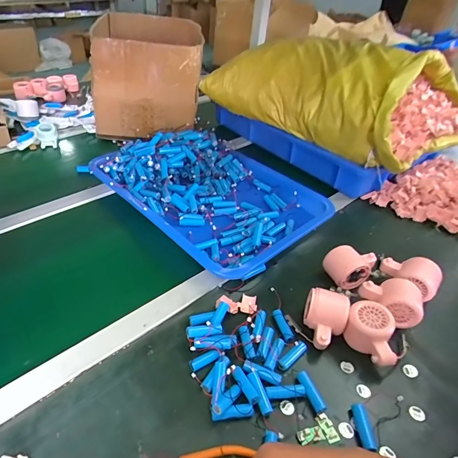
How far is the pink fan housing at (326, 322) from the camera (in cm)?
48.2
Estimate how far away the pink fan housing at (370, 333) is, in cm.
46.4
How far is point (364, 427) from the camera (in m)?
0.386
